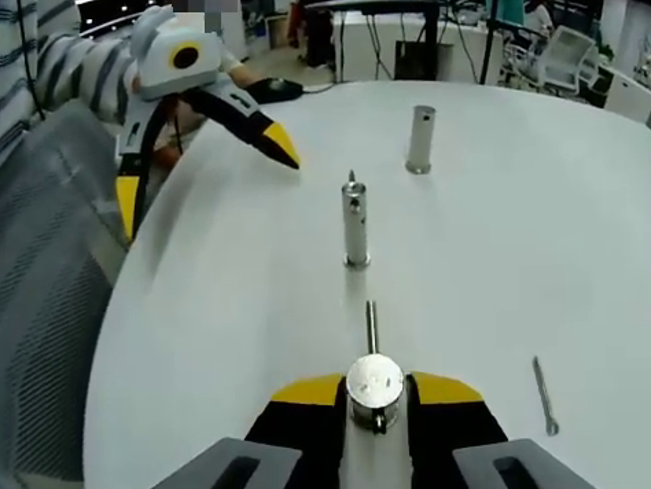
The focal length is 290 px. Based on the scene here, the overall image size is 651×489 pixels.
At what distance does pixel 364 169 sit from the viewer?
27.7 cm

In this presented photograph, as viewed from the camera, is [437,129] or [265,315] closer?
[265,315]

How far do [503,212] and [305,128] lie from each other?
258 mm

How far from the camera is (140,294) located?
0.671ft

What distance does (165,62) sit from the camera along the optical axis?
17.7 cm

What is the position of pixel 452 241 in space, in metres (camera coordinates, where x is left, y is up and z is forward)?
(-0.095, 0.003, 0.205)

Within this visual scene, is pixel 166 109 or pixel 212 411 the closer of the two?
pixel 212 411

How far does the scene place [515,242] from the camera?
0.644ft

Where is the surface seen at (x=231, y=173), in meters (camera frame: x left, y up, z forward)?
(0.104, 0.076, 0.301)

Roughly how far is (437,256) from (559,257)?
10.8 centimetres

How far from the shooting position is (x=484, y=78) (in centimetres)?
144.6

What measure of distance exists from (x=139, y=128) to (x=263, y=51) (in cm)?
527.3

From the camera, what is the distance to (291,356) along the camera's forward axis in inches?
6.36

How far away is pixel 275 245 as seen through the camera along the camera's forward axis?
8.76 inches

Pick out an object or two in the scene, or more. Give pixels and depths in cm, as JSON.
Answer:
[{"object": "loose cotter pin", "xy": [545, 394], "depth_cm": 11.5}]

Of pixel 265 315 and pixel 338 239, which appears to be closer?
pixel 265 315

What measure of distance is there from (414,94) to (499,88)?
21.8 centimetres

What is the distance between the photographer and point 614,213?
7.92 inches
